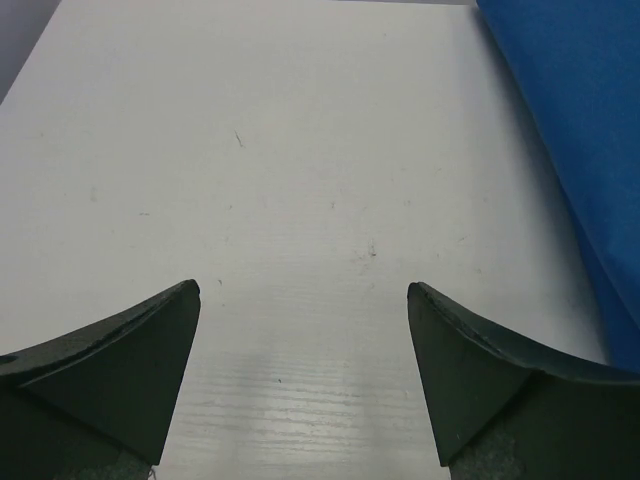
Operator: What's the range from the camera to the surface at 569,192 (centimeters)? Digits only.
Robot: 22.7
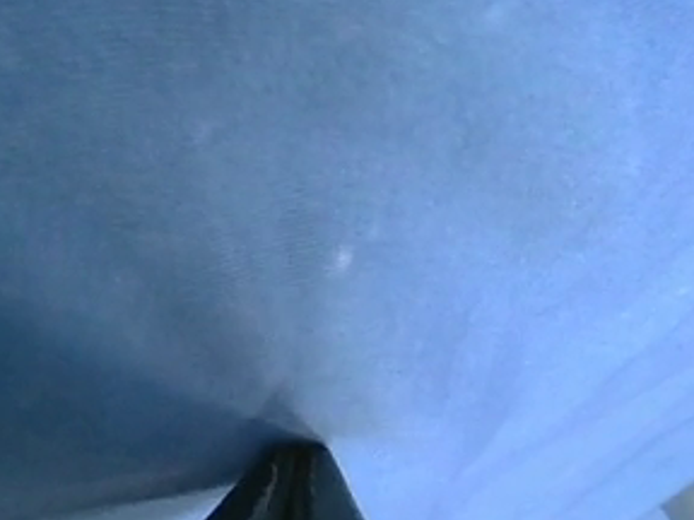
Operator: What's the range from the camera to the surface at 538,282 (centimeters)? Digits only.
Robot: 13.2
